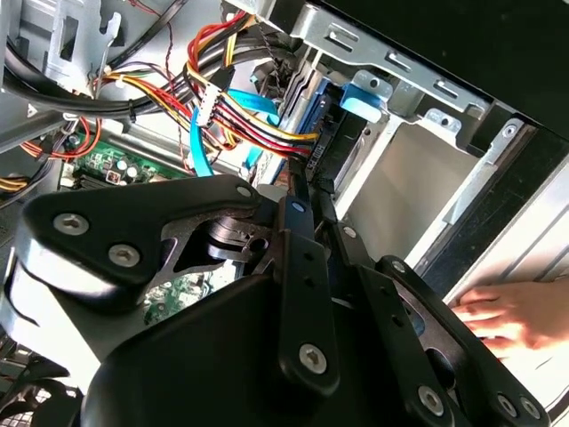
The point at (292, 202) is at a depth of 5in.
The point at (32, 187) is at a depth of 12in.
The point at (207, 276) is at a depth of 14in.
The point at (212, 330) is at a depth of 3in.
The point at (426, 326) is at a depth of 4in.
